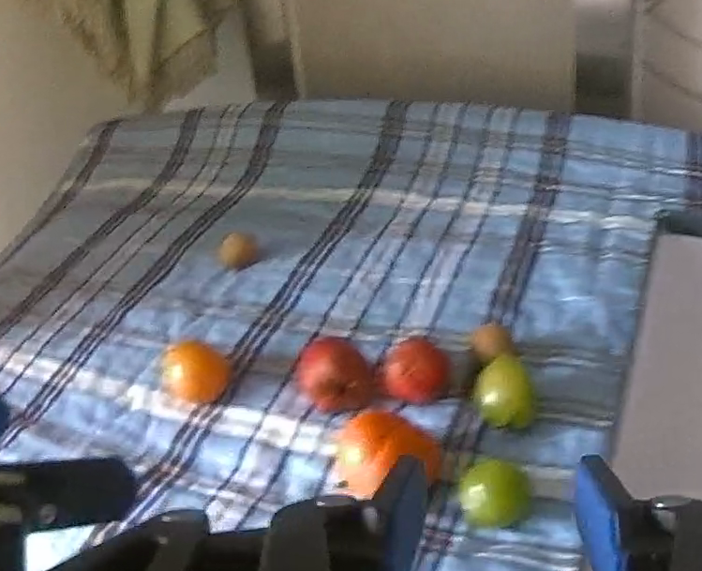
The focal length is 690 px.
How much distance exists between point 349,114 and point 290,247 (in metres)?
0.155

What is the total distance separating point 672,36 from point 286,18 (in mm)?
377

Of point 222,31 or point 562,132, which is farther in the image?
point 222,31

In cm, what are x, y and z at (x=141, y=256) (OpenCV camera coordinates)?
(-14.8, -2.0, 47.4)

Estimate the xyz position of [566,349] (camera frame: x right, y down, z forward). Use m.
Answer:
(0.104, 0.031, 0.326)

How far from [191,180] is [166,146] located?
65mm

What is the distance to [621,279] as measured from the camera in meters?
0.368

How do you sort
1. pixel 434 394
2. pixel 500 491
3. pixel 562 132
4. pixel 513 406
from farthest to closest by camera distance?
pixel 562 132
pixel 434 394
pixel 513 406
pixel 500 491

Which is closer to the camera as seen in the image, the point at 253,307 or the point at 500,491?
the point at 500,491

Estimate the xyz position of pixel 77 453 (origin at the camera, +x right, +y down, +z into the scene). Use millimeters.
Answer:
(-138, 80, 318)

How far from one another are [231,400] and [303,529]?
0.842ft

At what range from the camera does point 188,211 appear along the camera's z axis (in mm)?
520

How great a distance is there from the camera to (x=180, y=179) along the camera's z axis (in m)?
0.571

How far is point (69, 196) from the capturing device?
598mm

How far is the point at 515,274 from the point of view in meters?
0.385

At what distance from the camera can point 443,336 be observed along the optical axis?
350 mm

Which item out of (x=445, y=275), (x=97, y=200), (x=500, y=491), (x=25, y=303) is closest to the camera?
(x=500, y=491)

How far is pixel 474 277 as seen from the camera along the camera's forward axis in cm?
38.7

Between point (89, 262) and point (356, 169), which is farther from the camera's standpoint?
point (356, 169)

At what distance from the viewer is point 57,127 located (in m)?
0.652

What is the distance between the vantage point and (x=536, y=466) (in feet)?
0.887

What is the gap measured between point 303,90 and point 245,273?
1.119ft

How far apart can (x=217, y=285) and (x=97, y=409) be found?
0.378 ft
